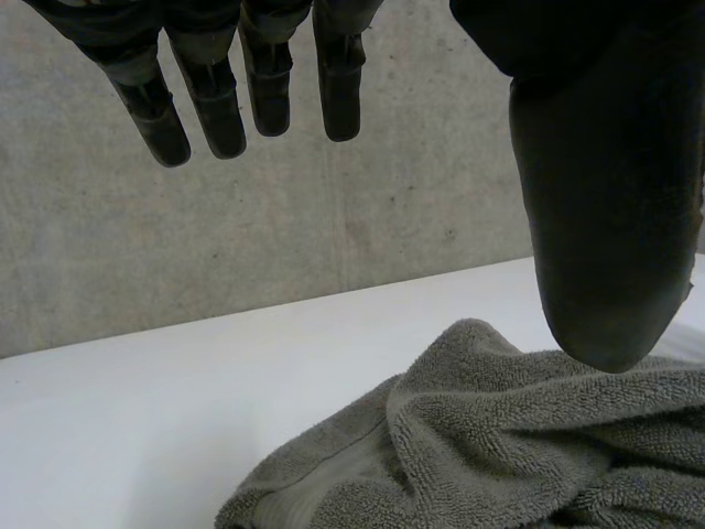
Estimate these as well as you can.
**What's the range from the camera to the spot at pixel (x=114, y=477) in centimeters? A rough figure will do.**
37 cm

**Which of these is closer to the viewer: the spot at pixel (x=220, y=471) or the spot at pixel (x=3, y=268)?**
the spot at pixel (x=220, y=471)

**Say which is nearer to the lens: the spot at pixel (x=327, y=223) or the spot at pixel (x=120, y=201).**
the spot at pixel (x=120, y=201)

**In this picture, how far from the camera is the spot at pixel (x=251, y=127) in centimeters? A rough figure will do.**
65 cm

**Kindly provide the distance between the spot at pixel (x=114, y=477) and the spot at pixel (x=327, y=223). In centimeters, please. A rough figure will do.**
47 cm

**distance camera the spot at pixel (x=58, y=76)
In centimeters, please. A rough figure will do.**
56 cm

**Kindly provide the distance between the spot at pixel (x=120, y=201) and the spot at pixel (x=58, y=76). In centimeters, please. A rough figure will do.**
17 cm

